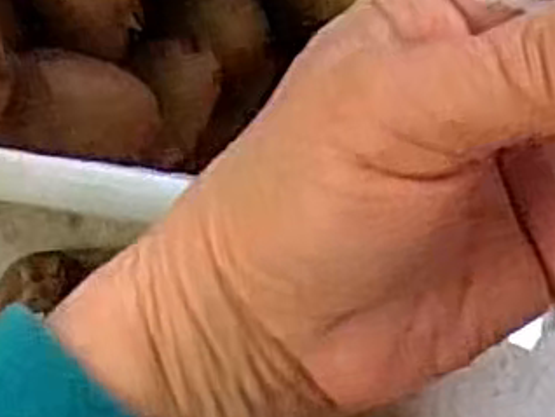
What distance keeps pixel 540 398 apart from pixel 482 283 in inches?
16.38

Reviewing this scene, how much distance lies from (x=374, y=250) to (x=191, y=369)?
0.047m

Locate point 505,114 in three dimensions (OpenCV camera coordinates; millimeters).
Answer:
(40, -16, 201)

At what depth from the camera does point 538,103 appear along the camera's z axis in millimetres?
198

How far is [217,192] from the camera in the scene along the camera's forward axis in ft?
0.755

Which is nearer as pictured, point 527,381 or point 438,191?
point 438,191

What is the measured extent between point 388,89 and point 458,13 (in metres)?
0.036

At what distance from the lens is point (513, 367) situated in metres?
0.643

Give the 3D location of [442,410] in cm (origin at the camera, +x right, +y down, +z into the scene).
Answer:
(9.1, 11.2, 64.1)

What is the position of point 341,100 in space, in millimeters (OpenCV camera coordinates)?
(12, -20, 209)

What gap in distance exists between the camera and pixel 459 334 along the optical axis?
248 millimetres

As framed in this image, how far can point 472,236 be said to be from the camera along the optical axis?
24.8cm

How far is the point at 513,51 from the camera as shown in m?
0.199

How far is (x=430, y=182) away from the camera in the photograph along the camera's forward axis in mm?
209

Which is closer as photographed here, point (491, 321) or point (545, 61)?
point (545, 61)

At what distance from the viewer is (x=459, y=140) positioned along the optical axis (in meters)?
0.205

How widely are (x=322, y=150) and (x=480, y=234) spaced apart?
0.054 metres

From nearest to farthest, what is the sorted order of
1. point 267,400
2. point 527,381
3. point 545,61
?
1. point 545,61
2. point 267,400
3. point 527,381

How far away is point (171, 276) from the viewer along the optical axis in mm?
235

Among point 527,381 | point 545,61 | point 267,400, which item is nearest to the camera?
point 545,61

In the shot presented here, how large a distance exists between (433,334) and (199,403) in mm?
51

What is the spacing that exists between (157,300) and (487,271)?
0.072 m

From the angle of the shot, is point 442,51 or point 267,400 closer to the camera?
point 442,51
